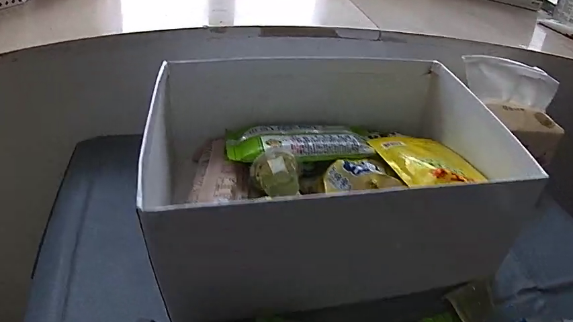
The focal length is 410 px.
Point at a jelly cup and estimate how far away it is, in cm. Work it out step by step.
Location: (275, 168)
Edges: (250, 174), (300, 170)
Size in the image = √((300 - 250)² + (174 - 170)²) = 50 px
True size ≈ 4.4 cm
Depth = focal length × true size / size in the image = 410 × 4.4 / 50 = 36.1 cm
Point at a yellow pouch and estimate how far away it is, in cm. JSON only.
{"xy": [430, 162], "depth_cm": 35.8}
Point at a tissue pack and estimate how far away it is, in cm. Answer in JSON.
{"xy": [517, 101], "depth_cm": 45.3}
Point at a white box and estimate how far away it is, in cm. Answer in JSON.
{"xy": [322, 249], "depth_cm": 26.4}
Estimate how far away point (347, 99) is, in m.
0.43
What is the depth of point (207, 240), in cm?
23.2
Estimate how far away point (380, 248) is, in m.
0.28
